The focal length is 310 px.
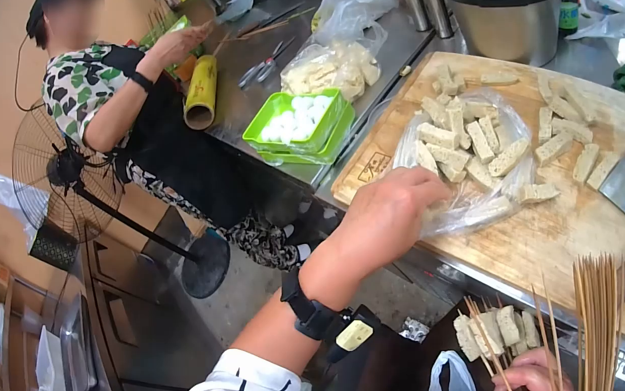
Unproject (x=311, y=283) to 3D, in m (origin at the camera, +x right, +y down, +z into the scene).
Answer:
(-0.002, 0.081, 0.284)

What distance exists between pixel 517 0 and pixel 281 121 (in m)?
0.423

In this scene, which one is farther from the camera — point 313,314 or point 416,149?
point 416,149

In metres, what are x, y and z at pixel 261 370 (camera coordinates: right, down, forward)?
(-0.057, 0.171, 0.272)

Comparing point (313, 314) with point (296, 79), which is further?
point (296, 79)

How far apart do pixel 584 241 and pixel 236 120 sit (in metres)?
0.787

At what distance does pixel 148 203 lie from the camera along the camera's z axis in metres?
1.534

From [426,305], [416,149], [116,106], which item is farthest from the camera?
[426,305]

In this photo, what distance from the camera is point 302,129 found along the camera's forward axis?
50.1cm

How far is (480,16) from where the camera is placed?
398mm

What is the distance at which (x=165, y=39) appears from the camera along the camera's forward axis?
61.0cm

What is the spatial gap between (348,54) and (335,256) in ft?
1.374

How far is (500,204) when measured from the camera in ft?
0.965

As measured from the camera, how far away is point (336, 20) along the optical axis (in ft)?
2.111

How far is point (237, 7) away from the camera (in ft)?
4.485

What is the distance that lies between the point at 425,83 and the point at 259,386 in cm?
49.5

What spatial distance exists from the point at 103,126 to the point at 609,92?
92.3 centimetres

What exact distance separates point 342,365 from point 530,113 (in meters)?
0.593

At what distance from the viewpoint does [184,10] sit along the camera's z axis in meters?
1.447

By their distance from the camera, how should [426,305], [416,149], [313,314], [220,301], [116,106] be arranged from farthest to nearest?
[220,301] > [426,305] > [116,106] > [416,149] > [313,314]

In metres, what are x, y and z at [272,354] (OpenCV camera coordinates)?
(-0.048, 0.162, 0.293)

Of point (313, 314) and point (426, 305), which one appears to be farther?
point (426, 305)

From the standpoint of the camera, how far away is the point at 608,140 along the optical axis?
259 mm
